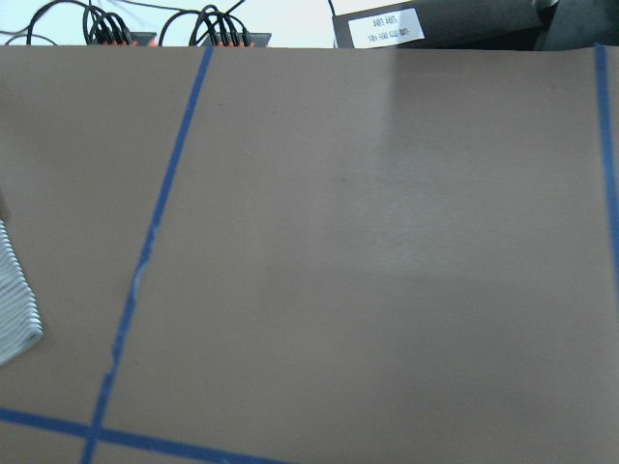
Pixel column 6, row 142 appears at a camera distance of forty-nine centimetres.
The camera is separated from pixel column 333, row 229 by forty centimetres.
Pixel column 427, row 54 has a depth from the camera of forty-six centimetres.
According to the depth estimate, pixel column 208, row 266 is forty centimetres from the camera.
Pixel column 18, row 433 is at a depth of thirty-six centimetres.
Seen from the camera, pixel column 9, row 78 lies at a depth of fifty-three centimetres.
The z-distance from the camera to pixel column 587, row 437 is thirty-one centimetres.
